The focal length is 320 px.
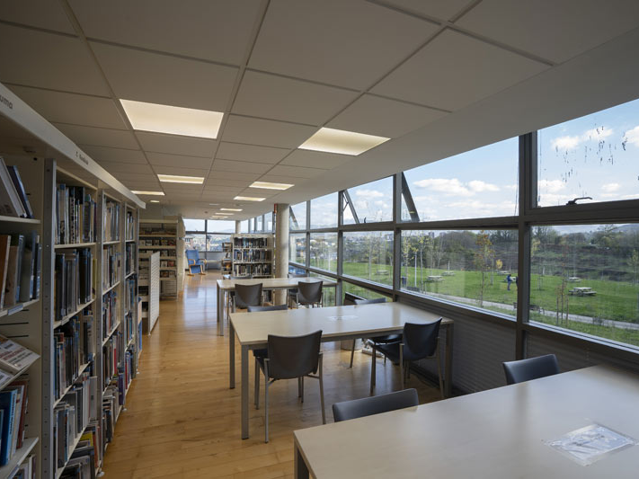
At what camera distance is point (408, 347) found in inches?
112

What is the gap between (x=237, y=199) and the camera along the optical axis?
6.73m

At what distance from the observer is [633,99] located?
1.74 metres

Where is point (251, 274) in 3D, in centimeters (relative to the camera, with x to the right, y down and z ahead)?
(-175, 90, 823)

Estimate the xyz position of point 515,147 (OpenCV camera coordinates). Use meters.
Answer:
(1.75, -0.82, 2.75)

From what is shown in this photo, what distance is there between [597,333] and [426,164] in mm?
2310

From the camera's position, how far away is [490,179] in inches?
118

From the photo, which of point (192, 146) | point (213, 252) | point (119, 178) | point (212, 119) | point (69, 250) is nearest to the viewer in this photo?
point (69, 250)

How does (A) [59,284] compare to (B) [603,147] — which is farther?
(B) [603,147]

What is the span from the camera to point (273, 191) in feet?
18.2

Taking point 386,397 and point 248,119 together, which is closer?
point 386,397

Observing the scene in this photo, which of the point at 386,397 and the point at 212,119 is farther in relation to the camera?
the point at 212,119

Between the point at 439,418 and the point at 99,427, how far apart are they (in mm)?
2116

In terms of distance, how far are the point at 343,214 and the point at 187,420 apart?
416 cm

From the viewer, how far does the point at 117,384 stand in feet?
8.97

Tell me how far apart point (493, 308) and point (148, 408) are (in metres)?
3.36

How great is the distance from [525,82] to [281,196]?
16.2 ft

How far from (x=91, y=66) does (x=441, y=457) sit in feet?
7.55

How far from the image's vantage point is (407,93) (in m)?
1.75

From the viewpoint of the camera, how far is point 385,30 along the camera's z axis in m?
1.22

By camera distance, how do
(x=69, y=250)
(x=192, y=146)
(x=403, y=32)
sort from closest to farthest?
1. (x=403, y=32)
2. (x=69, y=250)
3. (x=192, y=146)

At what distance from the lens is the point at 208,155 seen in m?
3.21

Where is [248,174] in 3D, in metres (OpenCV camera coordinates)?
(-0.91, -0.83, 4.11)
